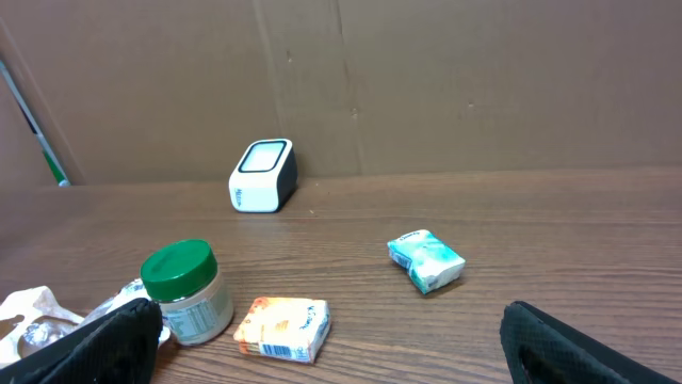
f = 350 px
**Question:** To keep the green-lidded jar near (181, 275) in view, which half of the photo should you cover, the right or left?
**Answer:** Right

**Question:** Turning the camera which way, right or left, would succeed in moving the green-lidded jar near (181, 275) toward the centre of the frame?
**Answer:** Left

